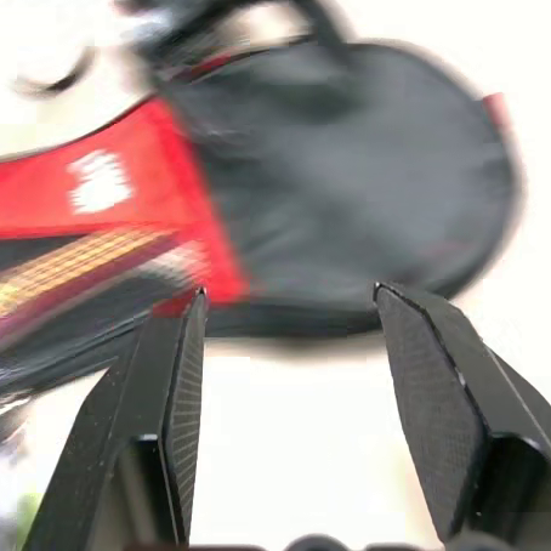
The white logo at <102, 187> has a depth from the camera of twenty-two centimetres.
